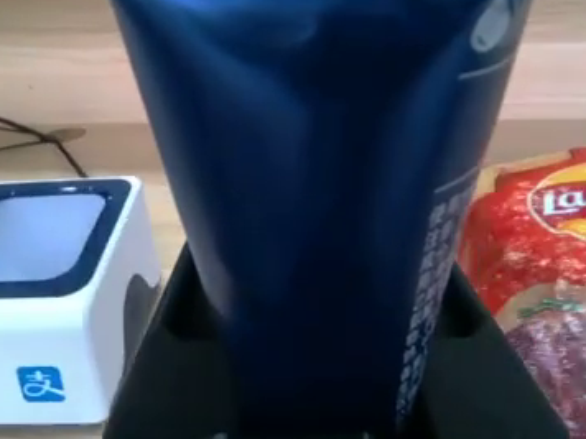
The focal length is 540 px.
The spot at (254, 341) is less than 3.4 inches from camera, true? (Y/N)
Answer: Y
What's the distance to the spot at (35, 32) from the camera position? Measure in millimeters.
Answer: The spot at (35, 32) sits about 530 millimeters away.
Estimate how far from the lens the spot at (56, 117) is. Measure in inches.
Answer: Its depth is about 22.8 inches.
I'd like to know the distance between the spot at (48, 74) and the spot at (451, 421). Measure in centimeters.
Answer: Roughly 58.7 centimeters in a straight line.
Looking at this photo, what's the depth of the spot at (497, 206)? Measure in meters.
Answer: Roughly 0.258 meters.
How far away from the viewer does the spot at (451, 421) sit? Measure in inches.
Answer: It's roughly 2.8 inches from the lens.
